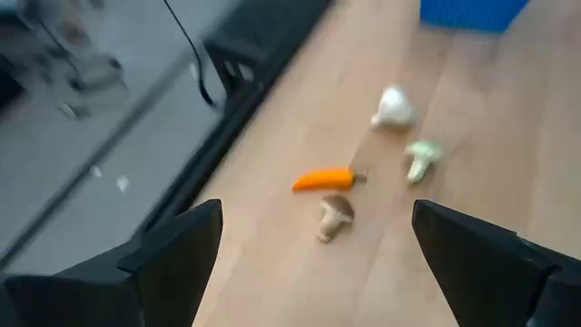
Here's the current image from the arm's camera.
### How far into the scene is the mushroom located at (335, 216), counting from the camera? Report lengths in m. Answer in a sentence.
Measured from the camera, the mushroom located at (335, 216) is 0.238 m away.

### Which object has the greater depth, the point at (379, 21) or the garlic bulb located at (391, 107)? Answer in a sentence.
In terms of distance to the camera, between the point at (379, 21) and the garlic bulb located at (391, 107) the larger belongs to the point at (379, 21).

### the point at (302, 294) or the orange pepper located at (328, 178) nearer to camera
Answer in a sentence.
In this photo, of the point at (302, 294) and the orange pepper located at (328, 178), the one closer to the camera is the point at (302, 294).

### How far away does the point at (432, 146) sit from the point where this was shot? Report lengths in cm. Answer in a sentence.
Along the camera's viewing axis, the point at (432, 146) is 23.5 cm out.

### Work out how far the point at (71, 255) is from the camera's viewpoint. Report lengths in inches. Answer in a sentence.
The point at (71, 255) lies at roughly 47.8 in from the camera.

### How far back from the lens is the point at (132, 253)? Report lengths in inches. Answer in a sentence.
The z-distance from the camera to the point at (132, 253) is 2.7 in.

